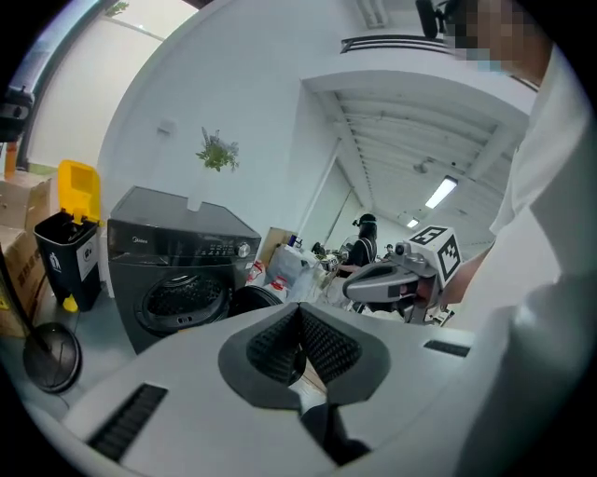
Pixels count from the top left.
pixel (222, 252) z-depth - 51.0 centimeters.
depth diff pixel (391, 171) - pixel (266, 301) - 193.7 centimeters.
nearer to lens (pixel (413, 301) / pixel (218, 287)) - Pixel (413, 301).
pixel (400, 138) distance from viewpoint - 145.6 centimeters.
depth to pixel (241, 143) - 102.0 centimeters.
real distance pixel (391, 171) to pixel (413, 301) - 320.8 centimeters.
